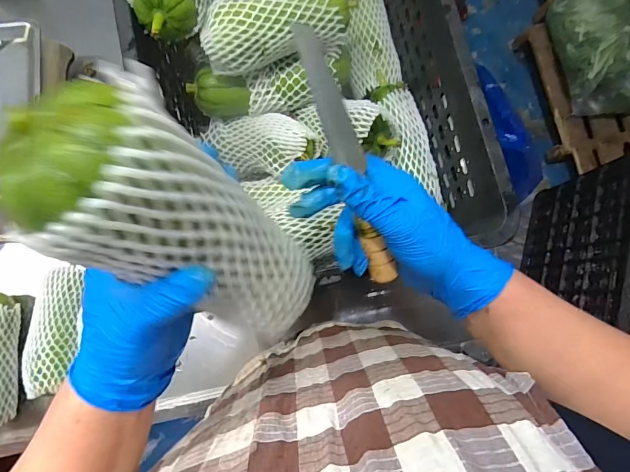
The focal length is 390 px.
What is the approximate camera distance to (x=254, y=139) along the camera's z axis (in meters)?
0.50

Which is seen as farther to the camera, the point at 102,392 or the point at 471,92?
the point at 471,92

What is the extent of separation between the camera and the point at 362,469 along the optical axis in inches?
8.35

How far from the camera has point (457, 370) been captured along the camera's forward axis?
27.4 cm

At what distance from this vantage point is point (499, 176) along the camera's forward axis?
0.38 metres

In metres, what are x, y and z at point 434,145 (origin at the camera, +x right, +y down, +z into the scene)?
(0.155, -0.118, 0.506)

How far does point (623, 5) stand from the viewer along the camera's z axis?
1.28 metres

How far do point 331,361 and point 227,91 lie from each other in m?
0.33

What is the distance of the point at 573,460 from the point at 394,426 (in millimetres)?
90

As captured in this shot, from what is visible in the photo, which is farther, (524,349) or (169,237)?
(524,349)

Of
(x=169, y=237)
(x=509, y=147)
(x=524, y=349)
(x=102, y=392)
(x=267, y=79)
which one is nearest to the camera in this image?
(x=169, y=237)

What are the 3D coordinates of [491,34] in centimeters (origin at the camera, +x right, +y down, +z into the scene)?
(76.0, -86.8, 167.2)

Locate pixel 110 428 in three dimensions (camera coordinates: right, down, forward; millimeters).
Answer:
(-129, 121, 244)

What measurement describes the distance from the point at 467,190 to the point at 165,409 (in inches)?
20.49

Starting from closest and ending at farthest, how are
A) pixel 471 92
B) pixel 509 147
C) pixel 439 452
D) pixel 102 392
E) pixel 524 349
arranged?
pixel 439 452 < pixel 102 392 < pixel 524 349 < pixel 471 92 < pixel 509 147

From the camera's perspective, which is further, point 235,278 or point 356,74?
point 356,74

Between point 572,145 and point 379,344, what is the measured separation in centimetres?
157.6

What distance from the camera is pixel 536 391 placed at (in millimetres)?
243

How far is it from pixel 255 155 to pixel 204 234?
33.2 centimetres

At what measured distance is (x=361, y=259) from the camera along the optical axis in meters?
0.32

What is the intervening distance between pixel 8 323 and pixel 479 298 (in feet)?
2.14

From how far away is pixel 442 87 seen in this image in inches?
17.61

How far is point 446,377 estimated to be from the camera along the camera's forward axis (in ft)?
0.86
